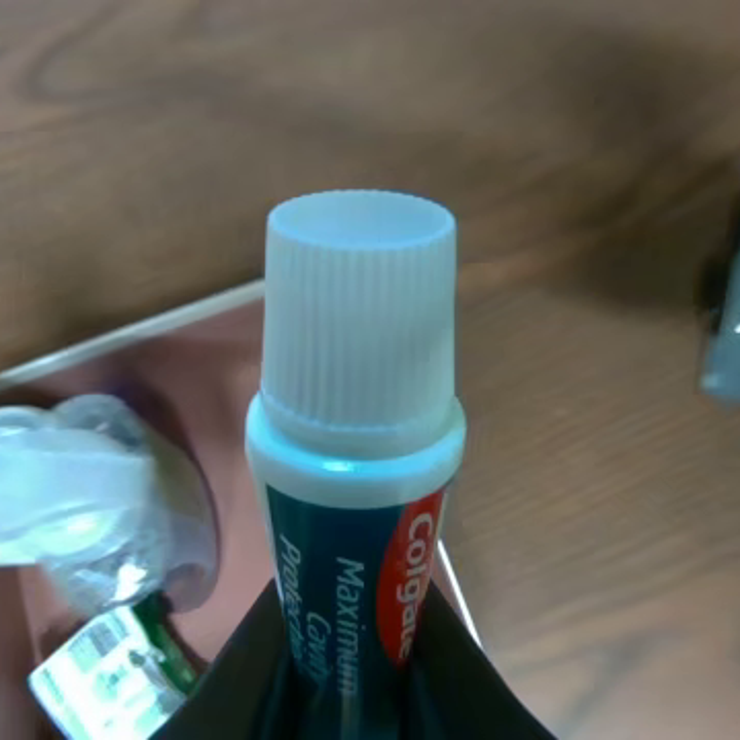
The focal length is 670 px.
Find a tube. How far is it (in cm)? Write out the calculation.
Position in the image: (356, 428)
Edge pixels: (251, 464), (457, 464)
Apparent size = 457 - 251 = 206 px
Real size: about 1.8 cm
Distance = focal length * real size / apparent size = 670 * 1.8 / 206 = 5.9 cm
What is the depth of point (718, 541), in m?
0.310
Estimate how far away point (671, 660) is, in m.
0.296
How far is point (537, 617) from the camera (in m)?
0.305
